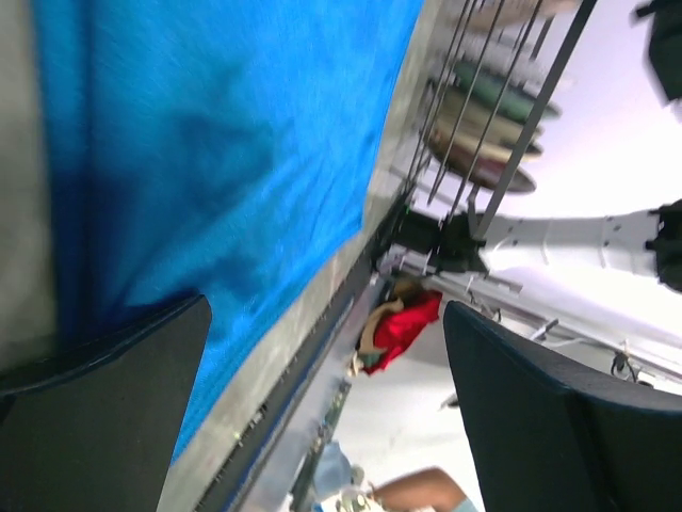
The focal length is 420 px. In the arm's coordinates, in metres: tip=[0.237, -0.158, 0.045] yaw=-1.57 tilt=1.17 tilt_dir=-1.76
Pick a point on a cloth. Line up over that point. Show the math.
Cloth: at (214, 128)
Spot straight below the gripper: (221, 265)
Offset right in the picture ≈ 0.018 m
Offset up in the picture ≈ 0.053 m
Picture right, in the arm's axes = (cos(yaw), sin(yaw)) = (cos(-1.57), sin(-1.57)) = (0.001, -1.000)
Picture up, in the arm's axes = (-sin(yaw), cos(yaw)) = (1.000, 0.001)
Move = offset right × picture right + offset up × picture up = 0.018 × (0.001, -1.000) + 0.053 × (1.000, 0.001) = (0.053, -0.018) m
Target = tip + move = (0.237, -0.158) + (0.053, -0.018) = (0.290, -0.176) m
Distance to move = √(0.053² + (-0.018)²) = 0.056 m
Lined up already (within 0.02 m)? 0.056 ≥ 0.02, so no
